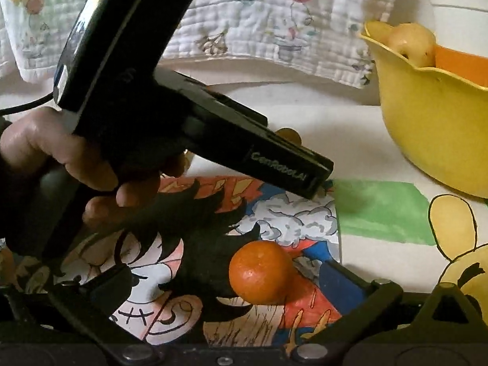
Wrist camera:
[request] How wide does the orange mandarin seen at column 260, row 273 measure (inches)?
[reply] 1.3
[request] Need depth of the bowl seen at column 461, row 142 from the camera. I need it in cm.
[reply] 14.4
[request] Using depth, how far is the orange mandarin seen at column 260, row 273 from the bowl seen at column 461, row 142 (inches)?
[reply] 6.0
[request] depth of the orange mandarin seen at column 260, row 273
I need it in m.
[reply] 0.140
